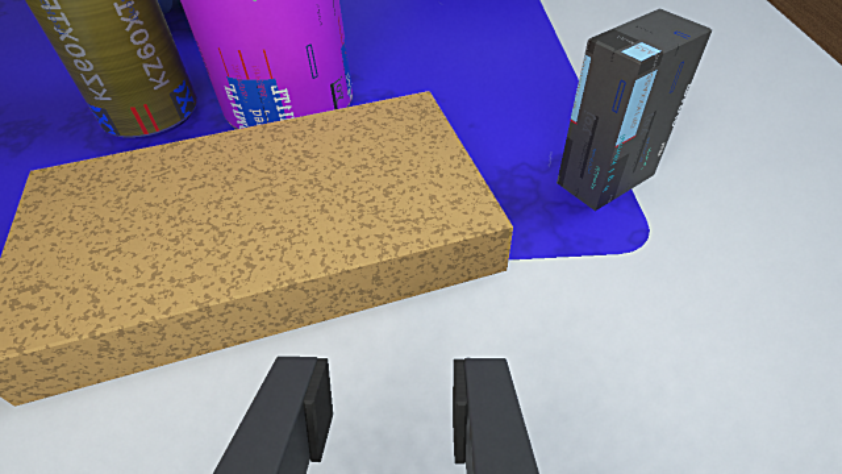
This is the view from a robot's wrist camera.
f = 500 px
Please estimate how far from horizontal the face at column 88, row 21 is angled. 90°
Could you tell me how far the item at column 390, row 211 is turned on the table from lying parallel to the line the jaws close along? 19°
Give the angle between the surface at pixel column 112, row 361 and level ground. 90°
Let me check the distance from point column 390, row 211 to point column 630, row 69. 0.100 metres
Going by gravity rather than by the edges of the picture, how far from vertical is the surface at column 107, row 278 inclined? 90°
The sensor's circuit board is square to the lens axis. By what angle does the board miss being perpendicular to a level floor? 47°
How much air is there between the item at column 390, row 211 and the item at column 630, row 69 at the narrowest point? 0.044 metres
